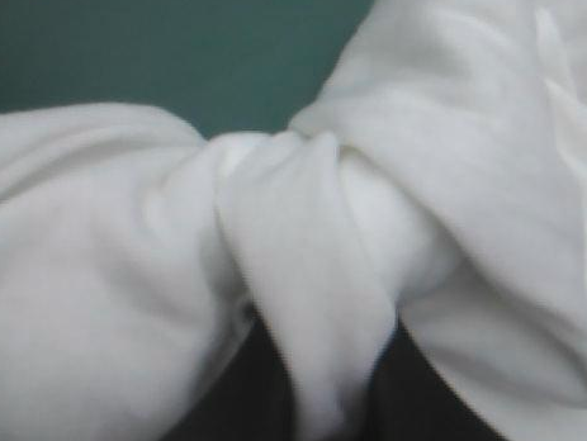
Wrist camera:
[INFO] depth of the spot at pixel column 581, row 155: 0.132 m
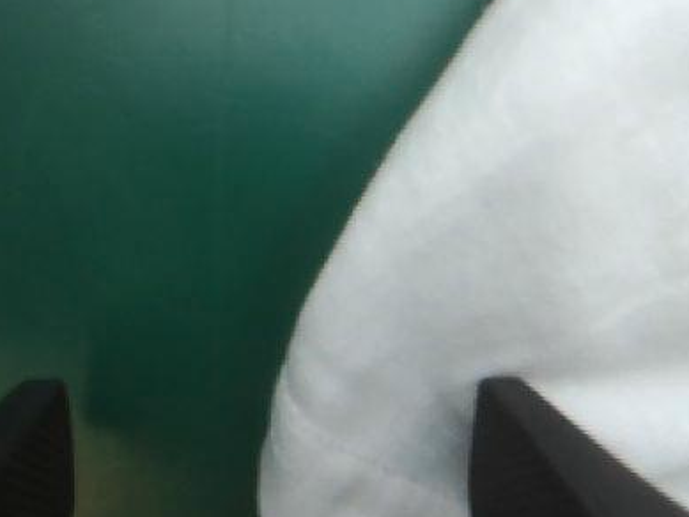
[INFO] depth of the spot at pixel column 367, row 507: 0.131 m
